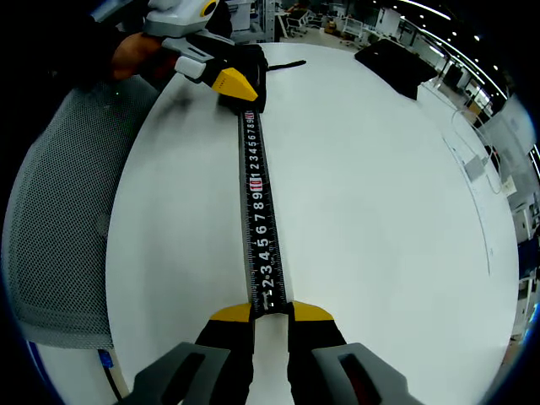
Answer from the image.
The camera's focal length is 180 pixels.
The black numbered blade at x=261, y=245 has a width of 0.9 in.
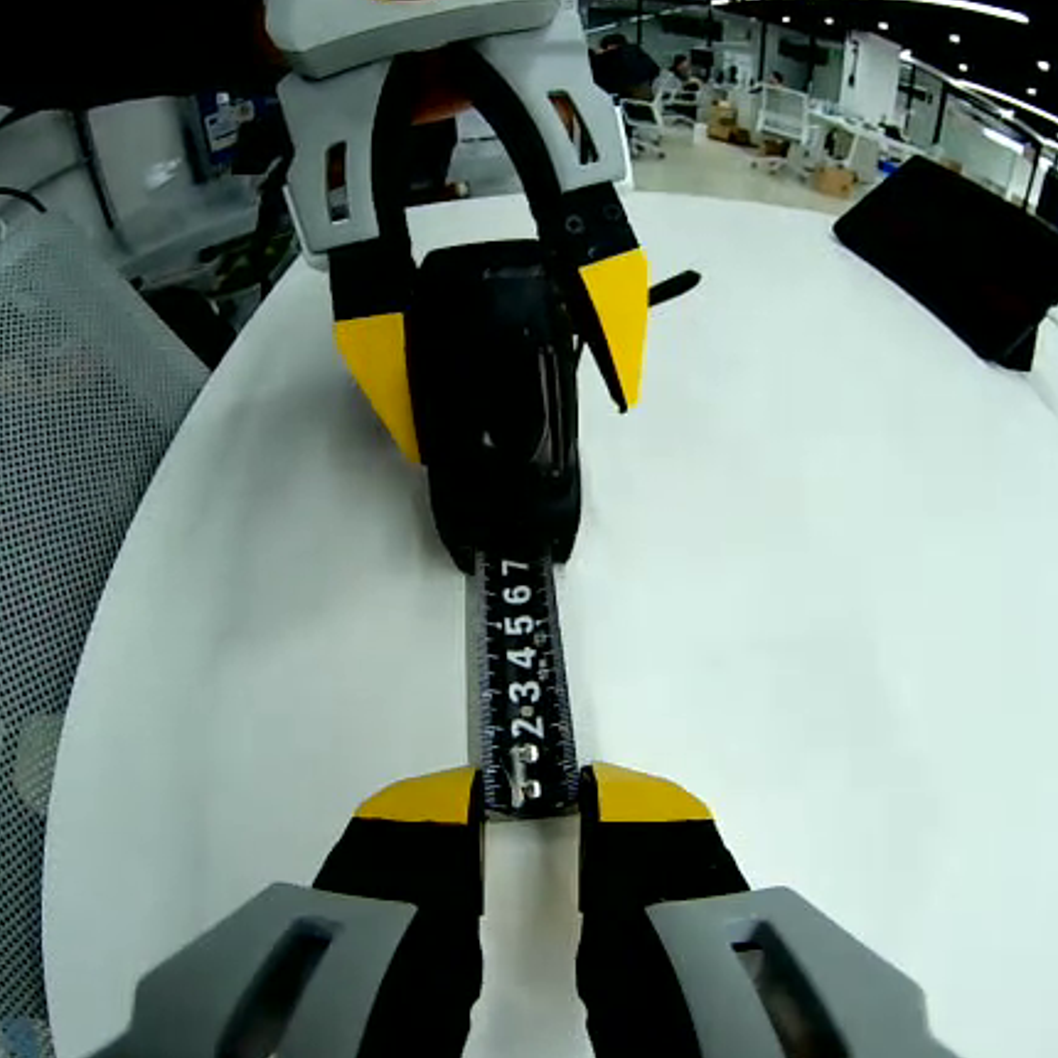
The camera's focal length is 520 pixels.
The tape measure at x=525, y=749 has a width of 0.9 in.
